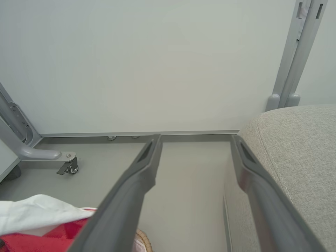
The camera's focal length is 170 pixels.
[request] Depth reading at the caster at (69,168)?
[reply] 66.5cm
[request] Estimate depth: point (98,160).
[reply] 73.9cm
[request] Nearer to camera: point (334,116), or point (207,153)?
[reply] point (334,116)
